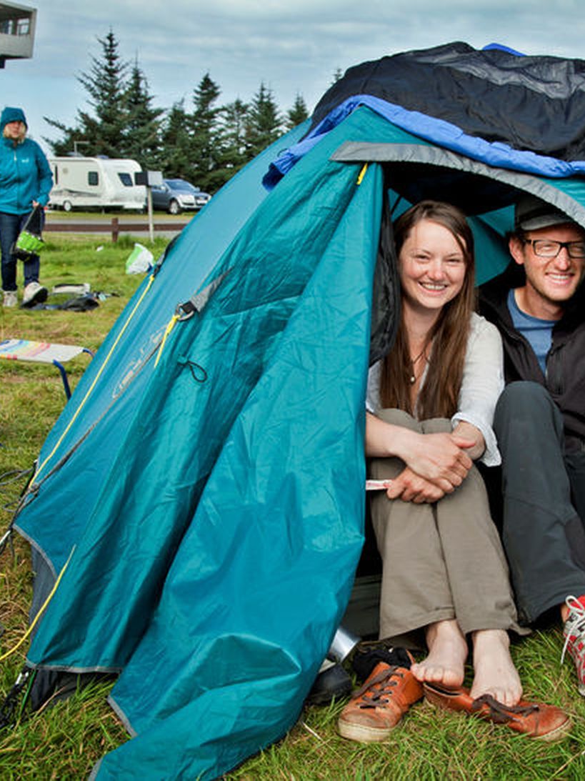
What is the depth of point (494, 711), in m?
2.107
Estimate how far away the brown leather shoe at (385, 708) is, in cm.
214.8
